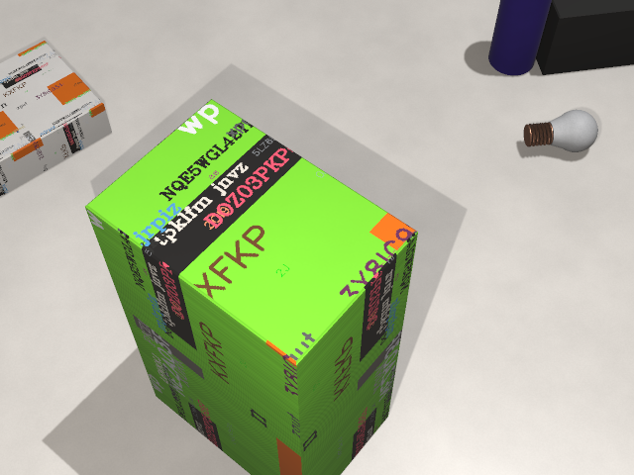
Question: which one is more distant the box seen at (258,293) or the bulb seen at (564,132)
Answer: the bulb

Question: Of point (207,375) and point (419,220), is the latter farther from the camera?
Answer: yes

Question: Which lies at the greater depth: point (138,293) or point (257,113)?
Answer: point (257,113)

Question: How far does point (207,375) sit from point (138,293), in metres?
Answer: 0.045 m

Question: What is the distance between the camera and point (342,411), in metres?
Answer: 0.365 m

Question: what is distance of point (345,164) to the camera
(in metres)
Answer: 0.538 m

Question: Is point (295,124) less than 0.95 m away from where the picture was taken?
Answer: yes

